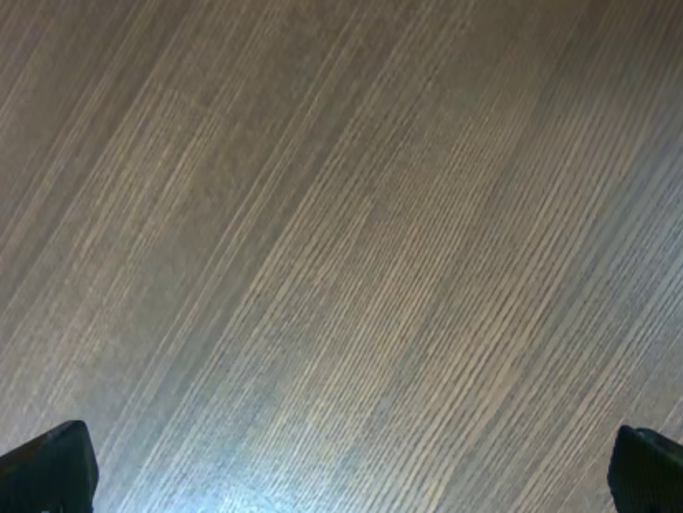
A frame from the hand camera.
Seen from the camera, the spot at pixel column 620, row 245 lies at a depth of 253 mm.
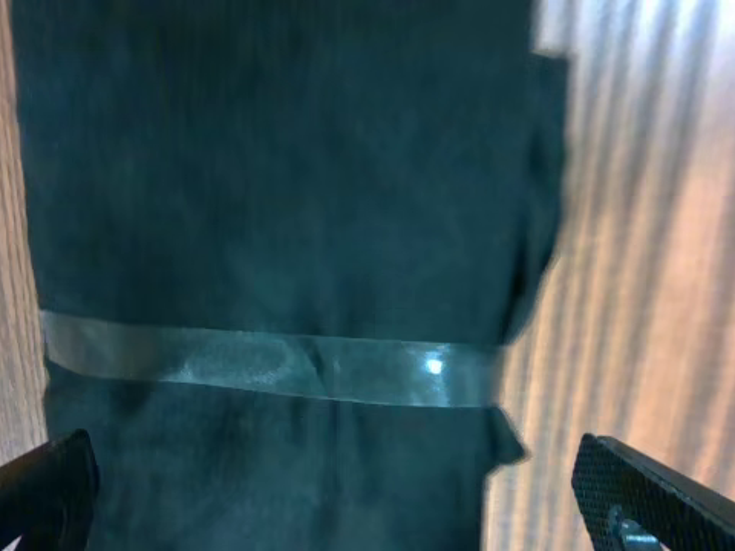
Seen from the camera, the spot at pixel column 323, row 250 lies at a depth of 141 mm.
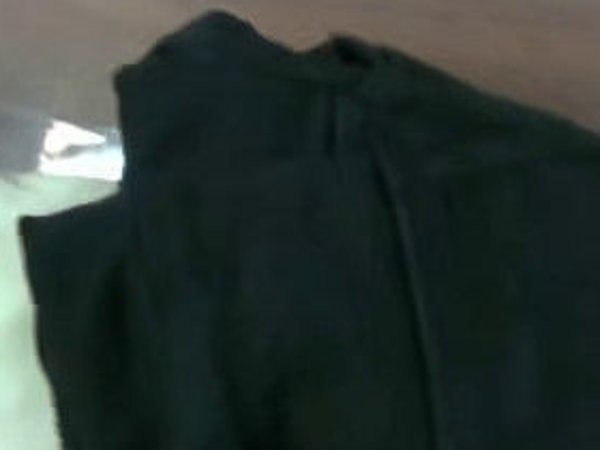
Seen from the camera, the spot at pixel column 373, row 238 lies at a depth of 119 mm.
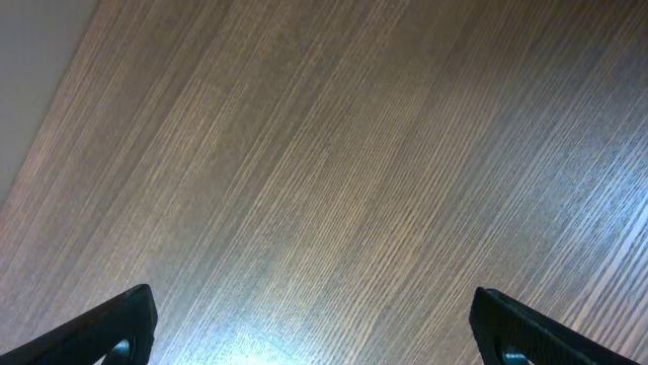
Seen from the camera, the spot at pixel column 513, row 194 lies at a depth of 253 mm.
